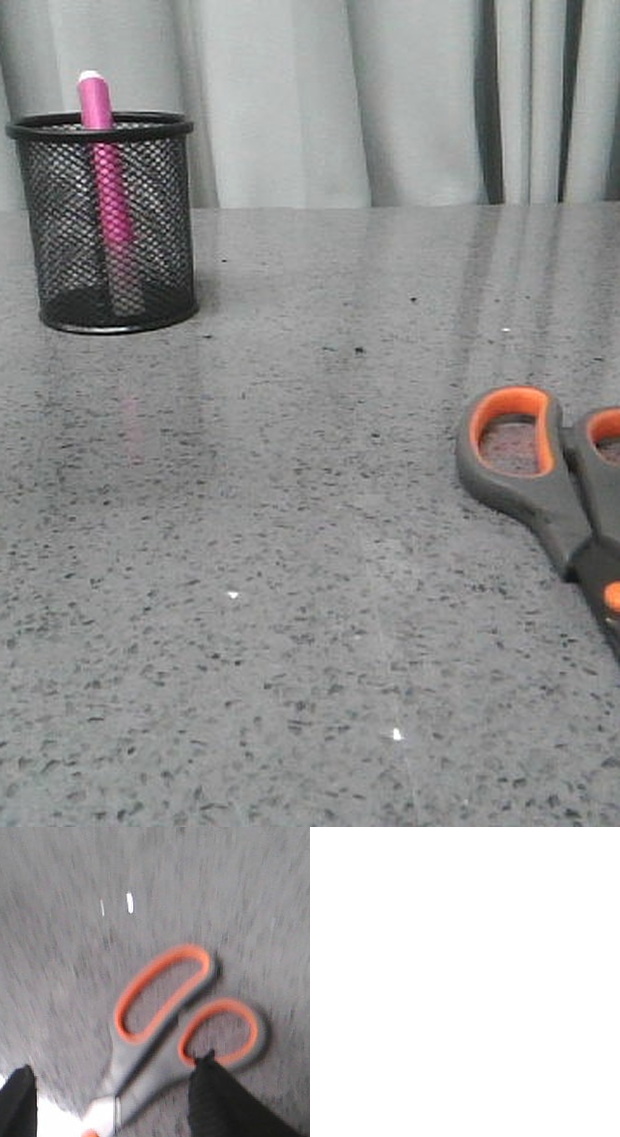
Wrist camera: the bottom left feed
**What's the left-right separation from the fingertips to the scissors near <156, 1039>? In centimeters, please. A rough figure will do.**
2 cm right.

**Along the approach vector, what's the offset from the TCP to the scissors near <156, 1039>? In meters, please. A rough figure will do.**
About 0.13 m.

